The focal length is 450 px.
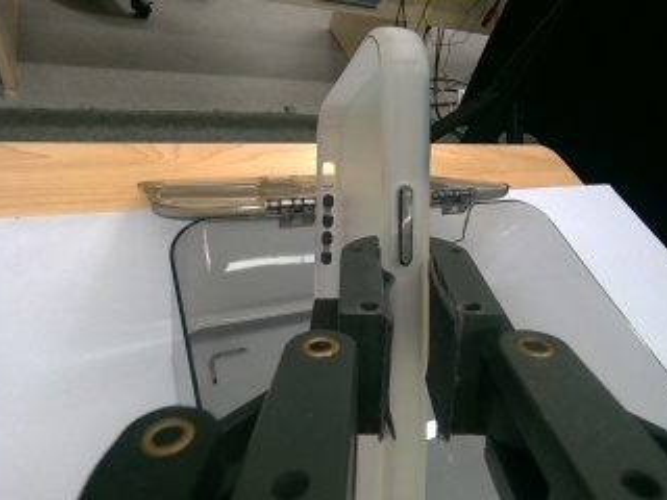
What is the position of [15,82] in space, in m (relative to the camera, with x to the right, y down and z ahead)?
(-0.854, -0.452, 1.251)

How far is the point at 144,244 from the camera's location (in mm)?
307

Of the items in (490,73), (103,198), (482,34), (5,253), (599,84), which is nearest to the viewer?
(5,253)

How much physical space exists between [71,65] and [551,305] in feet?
5.122

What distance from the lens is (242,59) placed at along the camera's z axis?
5.470ft

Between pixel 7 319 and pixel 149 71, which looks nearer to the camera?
pixel 7 319

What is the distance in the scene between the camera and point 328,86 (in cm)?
170.5

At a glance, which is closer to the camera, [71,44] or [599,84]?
[599,84]

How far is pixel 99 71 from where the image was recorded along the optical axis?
1.409m

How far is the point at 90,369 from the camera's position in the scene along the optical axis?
0.248m

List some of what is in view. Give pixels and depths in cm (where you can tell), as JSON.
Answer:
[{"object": "small hex key", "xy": [215, 357], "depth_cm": 27.1}, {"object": "frosted white phone case", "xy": [378, 157]}]

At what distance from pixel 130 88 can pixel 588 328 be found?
1.474 m

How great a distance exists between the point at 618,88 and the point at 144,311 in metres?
1.410

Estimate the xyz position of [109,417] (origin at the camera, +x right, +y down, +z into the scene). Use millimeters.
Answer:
(-114, 86, 236)

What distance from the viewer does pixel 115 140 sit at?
1251 mm

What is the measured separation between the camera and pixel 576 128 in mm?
1364

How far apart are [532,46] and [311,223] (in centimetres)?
129.1

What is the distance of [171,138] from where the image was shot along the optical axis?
1.315 m
